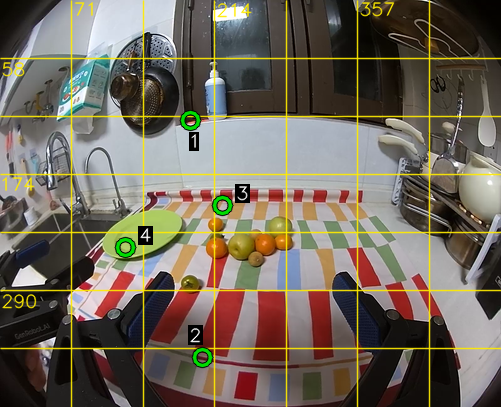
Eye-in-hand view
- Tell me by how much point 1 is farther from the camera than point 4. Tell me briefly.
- It's 7 inches deeper.
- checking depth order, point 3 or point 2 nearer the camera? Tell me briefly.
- The closer one is point 2.
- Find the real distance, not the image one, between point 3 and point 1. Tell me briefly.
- Straight line: 12 inches.
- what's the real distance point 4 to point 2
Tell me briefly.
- That's roughly 13 inches.
